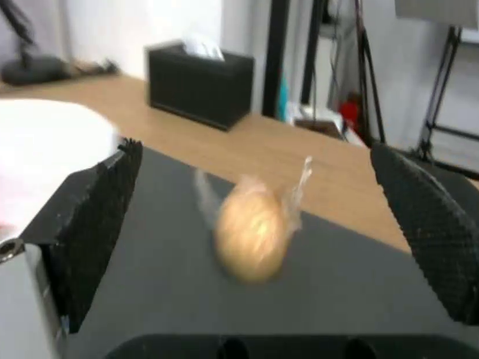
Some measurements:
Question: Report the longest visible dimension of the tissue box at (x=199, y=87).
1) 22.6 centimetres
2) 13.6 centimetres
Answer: 1)

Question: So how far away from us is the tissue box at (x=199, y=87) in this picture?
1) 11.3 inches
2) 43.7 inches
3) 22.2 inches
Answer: 3)

